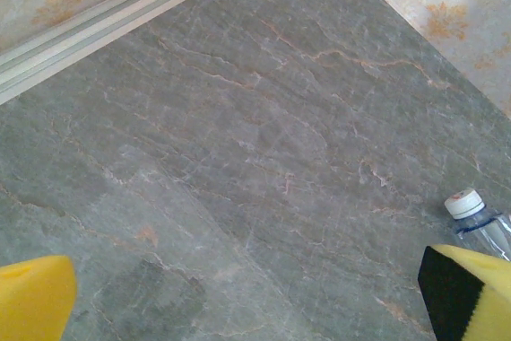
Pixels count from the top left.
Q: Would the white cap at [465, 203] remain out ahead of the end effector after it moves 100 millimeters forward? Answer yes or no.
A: yes
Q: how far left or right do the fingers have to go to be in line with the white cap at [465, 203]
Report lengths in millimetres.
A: right: 217 millimeters
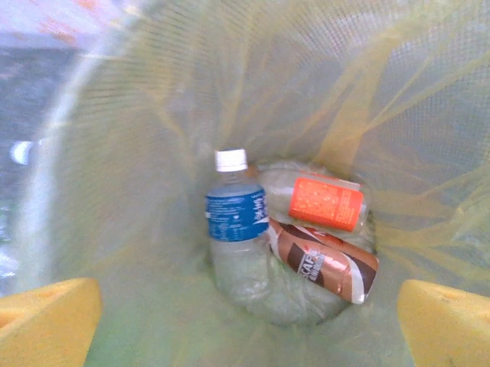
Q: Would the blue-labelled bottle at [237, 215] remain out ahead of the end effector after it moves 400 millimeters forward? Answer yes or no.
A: no
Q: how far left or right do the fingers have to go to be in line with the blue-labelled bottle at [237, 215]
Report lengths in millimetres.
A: left: 10 millimeters
